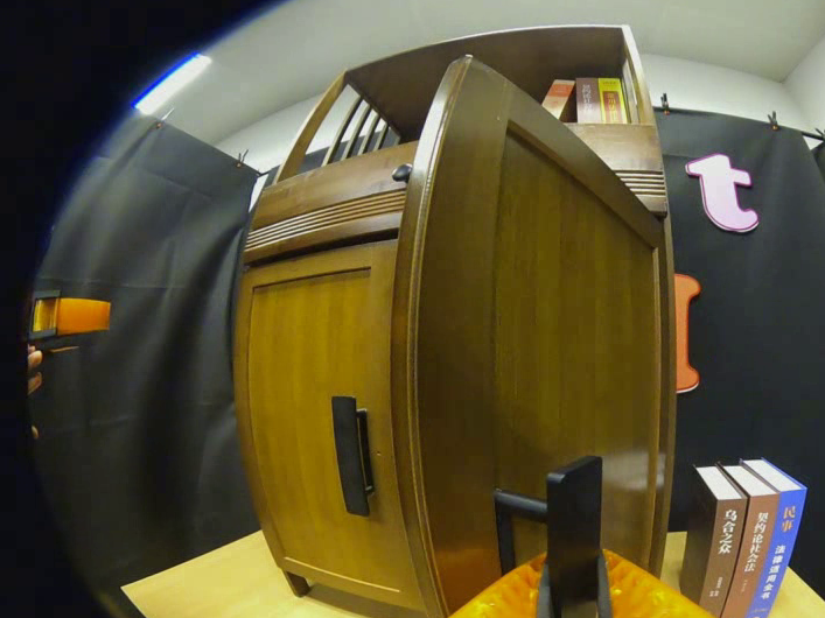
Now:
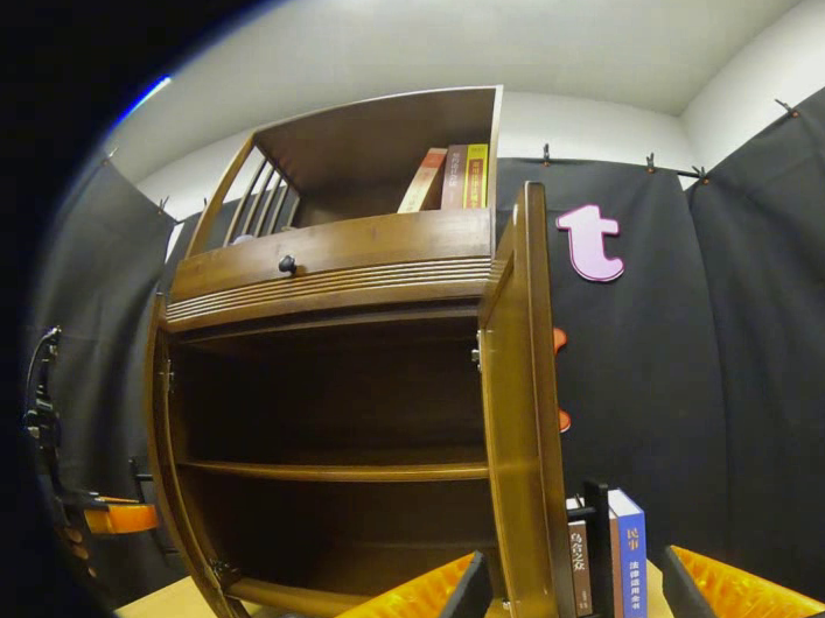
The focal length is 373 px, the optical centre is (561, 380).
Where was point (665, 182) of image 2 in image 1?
[791, 141]
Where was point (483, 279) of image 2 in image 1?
[658, 194]
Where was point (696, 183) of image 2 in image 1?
[820, 145]
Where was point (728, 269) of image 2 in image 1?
out of view
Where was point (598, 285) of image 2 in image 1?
[732, 235]
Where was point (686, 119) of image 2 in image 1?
[792, 86]
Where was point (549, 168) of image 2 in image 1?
[670, 117]
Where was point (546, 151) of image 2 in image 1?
[665, 100]
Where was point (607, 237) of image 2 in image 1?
[739, 187]
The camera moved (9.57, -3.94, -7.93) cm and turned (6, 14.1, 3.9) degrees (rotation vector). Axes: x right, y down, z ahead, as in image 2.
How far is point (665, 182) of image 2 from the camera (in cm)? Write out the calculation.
Match in image 1: (791, 141)
Lens distortion: too large to triangulate
Depth by eye: about 111.7 cm
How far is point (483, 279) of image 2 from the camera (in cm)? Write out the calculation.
Match in image 1: (658, 194)
Lens distortion: too large to triangulate
Depth by eye: about 44.1 cm
